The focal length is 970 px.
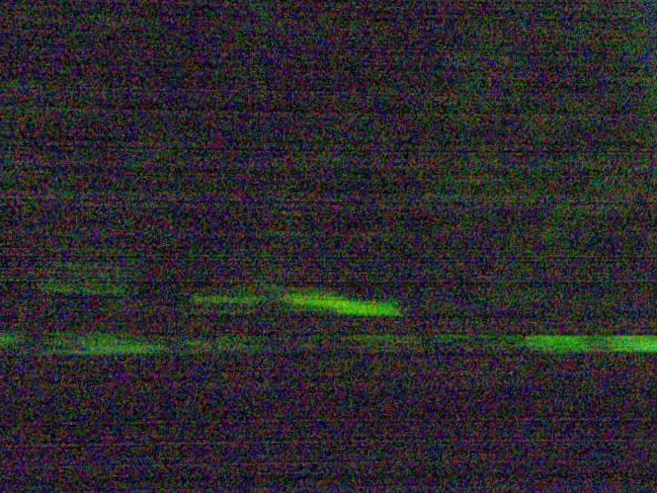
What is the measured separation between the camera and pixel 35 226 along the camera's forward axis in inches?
1120

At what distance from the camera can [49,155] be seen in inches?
1039

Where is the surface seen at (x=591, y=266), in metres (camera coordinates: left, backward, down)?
(-9.15, -33.46, 0.63)

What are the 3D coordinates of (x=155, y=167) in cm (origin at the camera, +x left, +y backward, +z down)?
(411, -2635, -187)

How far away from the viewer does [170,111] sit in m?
26.4

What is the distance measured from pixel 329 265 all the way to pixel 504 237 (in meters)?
5.60

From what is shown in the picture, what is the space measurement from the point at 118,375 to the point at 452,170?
17408 mm

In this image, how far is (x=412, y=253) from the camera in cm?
3212

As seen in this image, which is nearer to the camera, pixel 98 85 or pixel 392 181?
pixel 98 85

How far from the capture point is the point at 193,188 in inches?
1117

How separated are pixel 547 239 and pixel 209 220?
10.8 m

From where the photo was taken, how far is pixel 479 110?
81.0ft

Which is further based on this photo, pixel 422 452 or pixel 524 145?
pixel 524 145

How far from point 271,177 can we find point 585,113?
1043cm

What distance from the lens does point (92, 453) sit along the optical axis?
28.9 feet

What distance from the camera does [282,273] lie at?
31.3 metres

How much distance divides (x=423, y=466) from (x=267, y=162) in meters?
19.5

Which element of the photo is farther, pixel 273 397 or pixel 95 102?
pixel 95 102

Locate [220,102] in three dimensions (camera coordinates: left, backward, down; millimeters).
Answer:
(2612, -27151, -3592)

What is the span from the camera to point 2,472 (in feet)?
26.3

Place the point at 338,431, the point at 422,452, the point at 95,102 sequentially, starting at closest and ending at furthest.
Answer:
1. the point at 422,452
2. the point at 338,431
3. the point at 95,102

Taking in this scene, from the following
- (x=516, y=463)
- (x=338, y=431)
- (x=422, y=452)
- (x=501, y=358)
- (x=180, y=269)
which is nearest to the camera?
(x=516, y=463)

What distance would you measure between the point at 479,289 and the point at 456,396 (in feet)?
71.5
